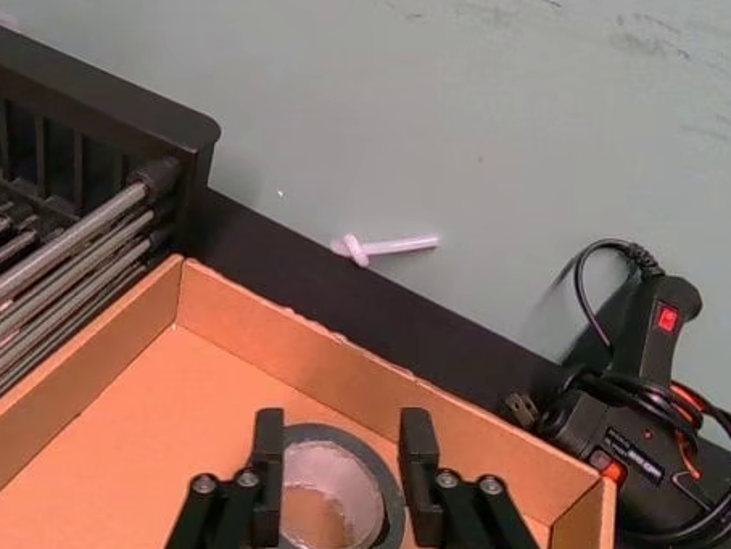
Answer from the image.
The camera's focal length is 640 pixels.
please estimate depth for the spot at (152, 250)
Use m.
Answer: 0.273 m
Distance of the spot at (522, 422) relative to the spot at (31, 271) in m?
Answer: 0.209 m
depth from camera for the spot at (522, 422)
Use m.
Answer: 0.287 m
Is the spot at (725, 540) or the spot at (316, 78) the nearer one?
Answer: the spot at (725, 540)
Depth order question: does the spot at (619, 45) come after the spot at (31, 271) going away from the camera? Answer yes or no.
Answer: yes
